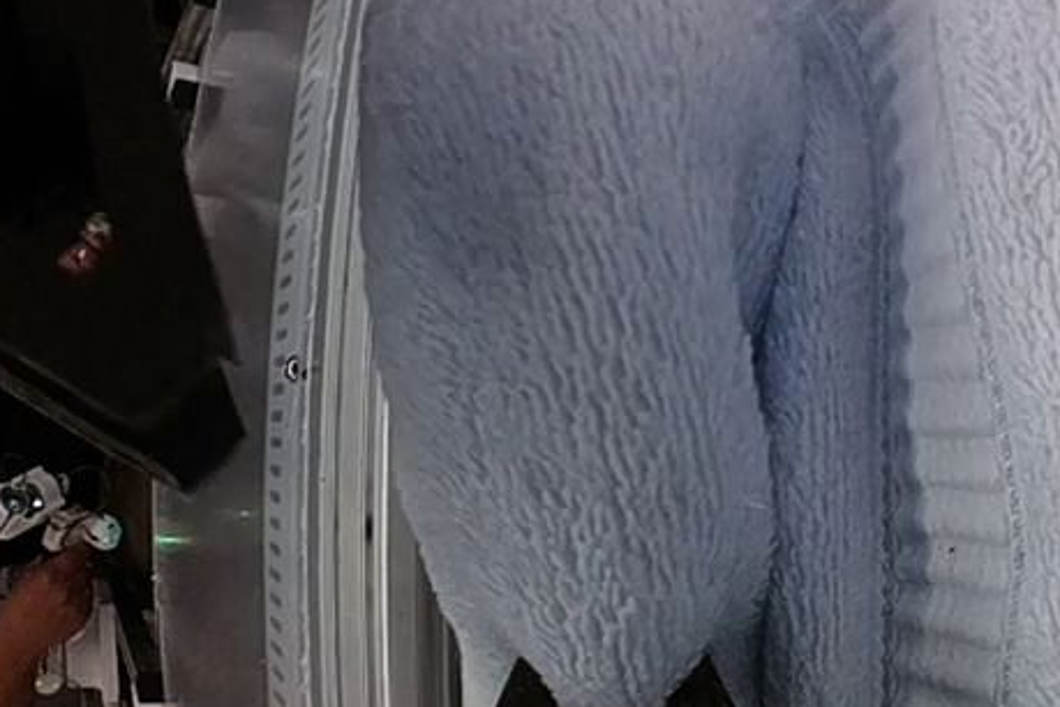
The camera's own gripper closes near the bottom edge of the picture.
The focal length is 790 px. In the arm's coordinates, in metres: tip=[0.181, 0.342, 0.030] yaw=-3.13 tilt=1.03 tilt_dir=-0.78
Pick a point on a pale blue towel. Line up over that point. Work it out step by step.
Pale blue towel: at (857, 303)
Where the gripper would land: (720, 654)
Offset right in the image ~ 0.028 m
Offset up in the image ~ 0.048 m
Image right, in the arm's axes = (cos(yaw), sin(yaw)) = (cos(-3.13), sin(-3.13)) = (-1.000, -0.012)
Image up, in the arm's axes = (-sin(yaw), cos(yaw)) = (0.012, -1.000)
Move = offset right * image right + offset up * image up = 0.028 * (-1.000, -0.012) + 0.048 * (0.012, -1.000) = (-0.027, -0.048) m
New position = tip + move = (0.181, 0.342) + (-0.027, -0.048) = (0.154, 0.294) m
Distance to move = sqrt((-0.027)**2 + (-0.048)**2) = 0.055 m
Already lined up (within 0.02 m)? 0.055 >= 0.02, so no
